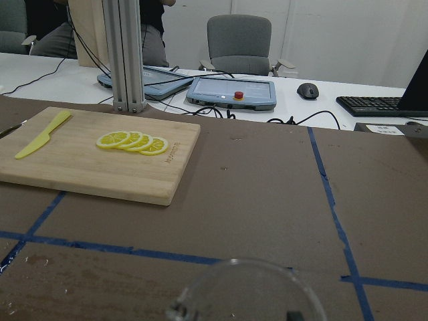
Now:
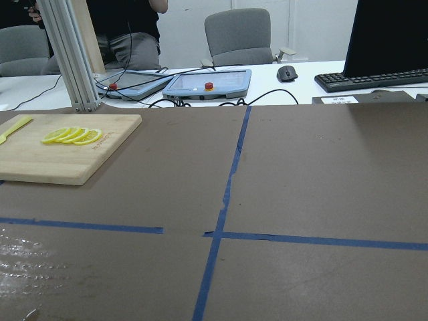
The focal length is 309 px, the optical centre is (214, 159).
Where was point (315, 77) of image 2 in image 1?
[338, 98]
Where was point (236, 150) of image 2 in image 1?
[322, 178]
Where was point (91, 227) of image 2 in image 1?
[207, 262]
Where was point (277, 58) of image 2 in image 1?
[273, 69]
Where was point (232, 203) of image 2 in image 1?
[351, 242]
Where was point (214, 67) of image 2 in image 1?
[230, 74]
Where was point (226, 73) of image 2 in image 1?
[248, 82]
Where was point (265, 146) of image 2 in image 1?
[350, 175]
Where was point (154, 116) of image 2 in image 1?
[211, 126]
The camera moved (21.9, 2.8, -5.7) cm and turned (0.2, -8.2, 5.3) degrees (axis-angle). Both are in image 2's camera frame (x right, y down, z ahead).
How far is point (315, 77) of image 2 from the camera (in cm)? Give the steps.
In image 1: (338, 98)
Lens distortion: small
Without the rotation = (338, 98) rotated by (-0.2, 8.2, -5.3) degrees = (386, 81)
Disparity in x = 386 - 315 = 71 px
Pixels from centre = 386 - 214 = 172 px
Depth = (focal length × move right - pixels from centre × move ahead) / disparity = (309 × 21.9 - 172 × (-5.7)) / 71 = (6767.1 - (-980.4)) / 71 = 7747.5 / 71 = 109.1 cm
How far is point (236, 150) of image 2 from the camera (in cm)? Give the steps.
In image 1: (322, 178)
Lens distortion: small
Without the rotation = (322, 178) rotated by (-0.2, 8.2, -5.3) degrees = (376, 167)
Disparity in x = 376 - 236 = 140 px
Pixels from centre = 376 - 214 = 162 px
Depth = (focal length × move right - pixels from centre × move ahead) / disparity = (309 × 21.9 - 162 × (-5.7)) / 140 = (6767.1 - (-923.4)) / 140 = 7690.5 / 140 = 54.9 cm
